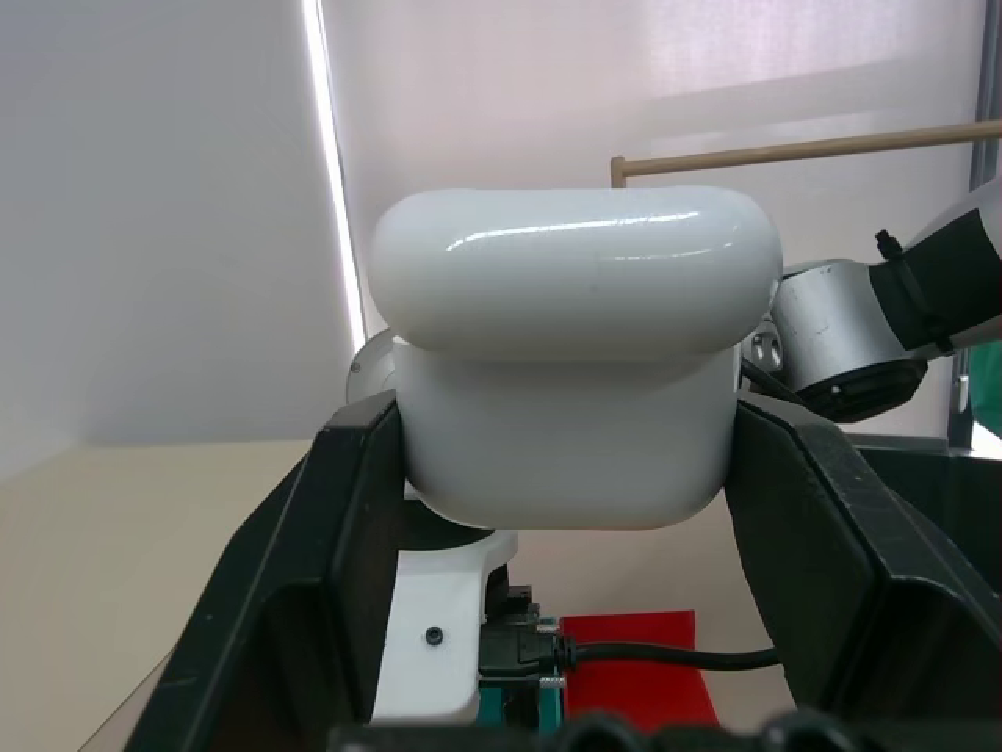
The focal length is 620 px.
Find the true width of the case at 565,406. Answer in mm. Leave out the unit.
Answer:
48
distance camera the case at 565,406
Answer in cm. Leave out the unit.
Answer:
8.8
